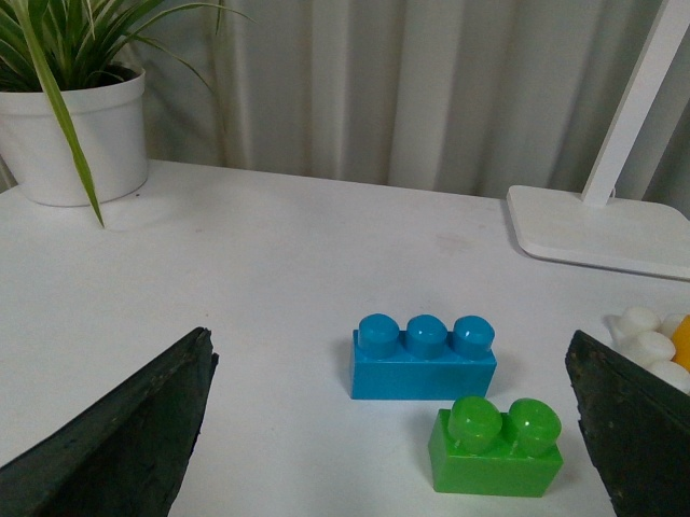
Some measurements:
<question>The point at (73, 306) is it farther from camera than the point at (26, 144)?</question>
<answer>No</answer>
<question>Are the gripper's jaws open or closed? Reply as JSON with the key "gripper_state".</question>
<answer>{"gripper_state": "open"}</answer>
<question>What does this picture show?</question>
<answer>A gripper is reaching over a white table with toy blocks on it, and there is a potted plant and a white stand near a pale curtain at the back.</answer>
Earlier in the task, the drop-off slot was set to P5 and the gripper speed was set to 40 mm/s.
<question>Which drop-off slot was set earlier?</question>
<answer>The drop-off slot was set to P5.</answer>
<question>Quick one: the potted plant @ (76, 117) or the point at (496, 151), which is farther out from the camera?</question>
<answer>The point at (496, 151)</answer>
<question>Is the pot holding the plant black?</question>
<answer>No, the pot is white.</answer>
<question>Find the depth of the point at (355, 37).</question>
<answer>565 millimetres</answer>
